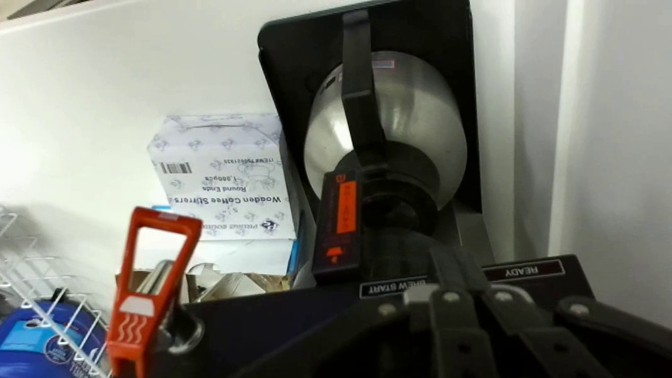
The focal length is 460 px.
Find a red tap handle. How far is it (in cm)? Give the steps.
Position in the image: (140, 308)
Edges: (134, 367), (168, 212)
Span in the image = √((168 − 134)² + (367 − 212)²) = 159 px
Real span ≈ 6.1 cm
Depth = focal length × real span / span in the image = 460 × 6.1 / 159 = 17.6 cm
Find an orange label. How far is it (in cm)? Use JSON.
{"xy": [346, 209], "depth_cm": 25.2}
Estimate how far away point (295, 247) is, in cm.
58.6
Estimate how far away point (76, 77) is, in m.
0.51
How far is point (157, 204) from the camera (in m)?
0.63
